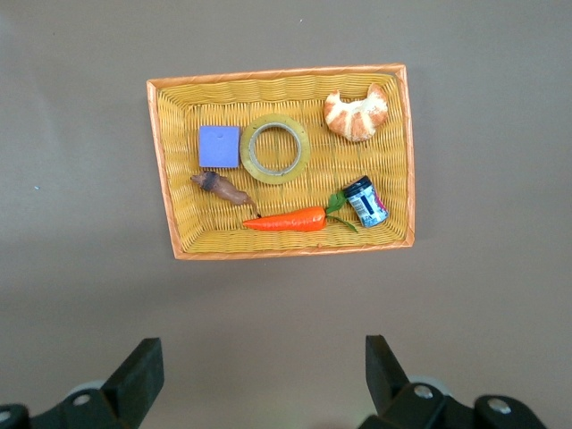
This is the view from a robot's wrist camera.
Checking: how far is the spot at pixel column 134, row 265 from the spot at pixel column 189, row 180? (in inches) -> As the crow flies, the spot at pixel column 134, row 265 to the spot at pixel column 189, row 180 is 7.6 inches.
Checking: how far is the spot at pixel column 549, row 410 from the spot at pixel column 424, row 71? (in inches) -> As the crow flies, the spot at pixel column 549, row 410 to the spot at pixel column 424, row 71 is 27.3 inches.
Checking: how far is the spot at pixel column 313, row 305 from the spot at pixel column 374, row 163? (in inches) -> As the crow flies, the spot at pixel column 313, row 305 to the spot at pixel column 374, row 163 is 11.0 inches.
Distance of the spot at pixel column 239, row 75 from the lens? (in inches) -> The spot at pixel column 239, row 75 appears at a camera distance of 20.1 inches.
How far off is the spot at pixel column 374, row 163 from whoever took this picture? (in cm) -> The camera sees the spot at pixel column 374, row 163 at a depth of 59.7 centimeters.
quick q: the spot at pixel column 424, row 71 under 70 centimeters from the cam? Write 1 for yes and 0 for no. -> 1
